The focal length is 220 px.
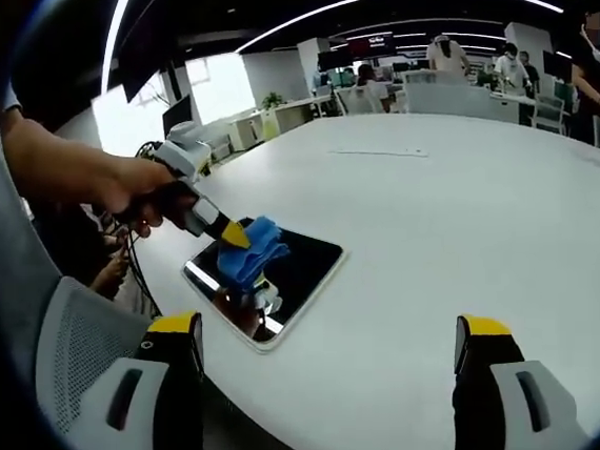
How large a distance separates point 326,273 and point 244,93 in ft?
17.794

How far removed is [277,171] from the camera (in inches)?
22.97

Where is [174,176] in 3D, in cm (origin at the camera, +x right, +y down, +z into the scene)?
(-16.7, -6.3, 25.5)

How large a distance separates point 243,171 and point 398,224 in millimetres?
529

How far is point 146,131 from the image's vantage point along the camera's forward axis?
3.223 m

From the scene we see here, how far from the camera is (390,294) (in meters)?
0.208

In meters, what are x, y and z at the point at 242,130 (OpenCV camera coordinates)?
(-1.202, -1.927, 4.177)

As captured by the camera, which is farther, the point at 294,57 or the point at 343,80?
the point at 294,57

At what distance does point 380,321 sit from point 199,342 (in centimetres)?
16.3

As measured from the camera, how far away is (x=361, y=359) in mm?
162

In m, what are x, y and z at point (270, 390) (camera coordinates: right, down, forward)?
(-0.029, 0.147, 0.155)

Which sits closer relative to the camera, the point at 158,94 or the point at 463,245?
the point at 463,245

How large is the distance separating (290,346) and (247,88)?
5.571 meters

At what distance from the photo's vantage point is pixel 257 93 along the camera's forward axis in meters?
4.615

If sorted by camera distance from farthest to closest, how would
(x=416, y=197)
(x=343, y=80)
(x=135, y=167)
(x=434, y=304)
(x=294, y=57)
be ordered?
(x=294, y=57) > (x=343, y=80) > (x=416, y=197) > (x=135, y=167) > (x=434, y=304)

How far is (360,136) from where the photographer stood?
2.293 feet

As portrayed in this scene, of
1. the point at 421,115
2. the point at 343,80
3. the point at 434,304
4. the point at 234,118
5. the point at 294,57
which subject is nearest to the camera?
the point at 434,304

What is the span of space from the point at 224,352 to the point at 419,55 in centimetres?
524.2

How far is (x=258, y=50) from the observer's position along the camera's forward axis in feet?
14.032

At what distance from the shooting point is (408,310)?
7.33 inches

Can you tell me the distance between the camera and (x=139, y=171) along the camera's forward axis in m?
0.217

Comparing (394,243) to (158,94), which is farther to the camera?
(158,94)

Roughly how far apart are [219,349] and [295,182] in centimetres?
37.9
